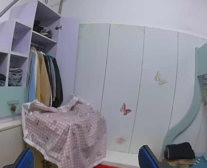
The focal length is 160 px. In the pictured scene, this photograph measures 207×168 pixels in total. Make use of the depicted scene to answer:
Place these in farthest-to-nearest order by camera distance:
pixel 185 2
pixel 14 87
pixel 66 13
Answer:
pixel 66 13, pixel 185 2, pixel 14 87

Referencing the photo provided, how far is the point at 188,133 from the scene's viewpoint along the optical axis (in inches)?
59.79

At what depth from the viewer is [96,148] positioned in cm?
142.1

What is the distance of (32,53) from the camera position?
1383 millimetres

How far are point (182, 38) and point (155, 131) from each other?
1.113 m

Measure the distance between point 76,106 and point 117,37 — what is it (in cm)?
93.3

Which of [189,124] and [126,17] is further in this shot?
[126,17]

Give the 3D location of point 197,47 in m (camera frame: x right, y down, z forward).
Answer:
(1.095, -0.464, 1.549)

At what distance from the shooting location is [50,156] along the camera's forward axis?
0.979 meters

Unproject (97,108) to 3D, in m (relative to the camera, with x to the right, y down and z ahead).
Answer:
(-0.067, 0.286, 1.779)

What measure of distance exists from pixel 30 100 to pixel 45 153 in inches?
20.84

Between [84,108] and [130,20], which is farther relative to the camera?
[130,20]

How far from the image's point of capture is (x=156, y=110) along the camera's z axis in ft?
5.368

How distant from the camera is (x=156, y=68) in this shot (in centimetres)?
166.2

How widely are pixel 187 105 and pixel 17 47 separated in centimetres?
188.9

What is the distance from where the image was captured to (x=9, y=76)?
1.162 m

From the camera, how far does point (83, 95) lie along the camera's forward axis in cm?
182.3

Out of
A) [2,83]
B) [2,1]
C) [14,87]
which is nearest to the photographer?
[2,83]

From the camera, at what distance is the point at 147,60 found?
1.688 metres

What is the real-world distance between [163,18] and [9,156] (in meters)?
2.129

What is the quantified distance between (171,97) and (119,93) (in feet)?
1.949

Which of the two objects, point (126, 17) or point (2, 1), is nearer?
point (2, 1)

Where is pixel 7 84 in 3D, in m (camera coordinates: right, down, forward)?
(-0.773, -0.024, 1.092)
